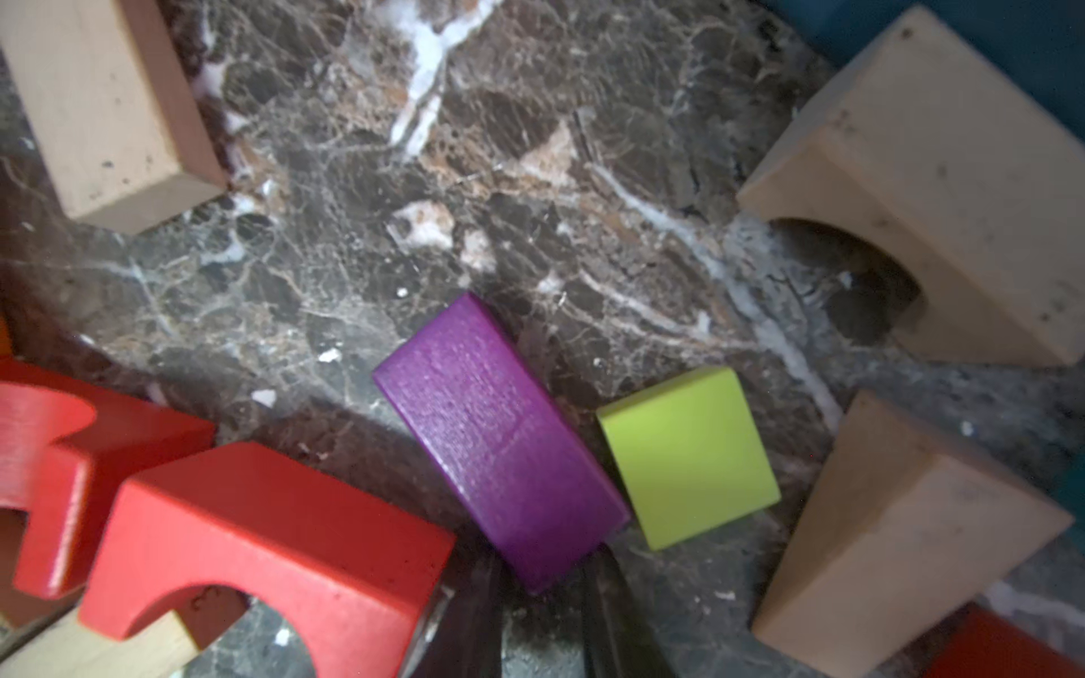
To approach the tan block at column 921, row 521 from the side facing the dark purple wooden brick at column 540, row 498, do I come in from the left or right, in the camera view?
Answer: Left.
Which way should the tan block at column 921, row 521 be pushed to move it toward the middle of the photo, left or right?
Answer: Left.
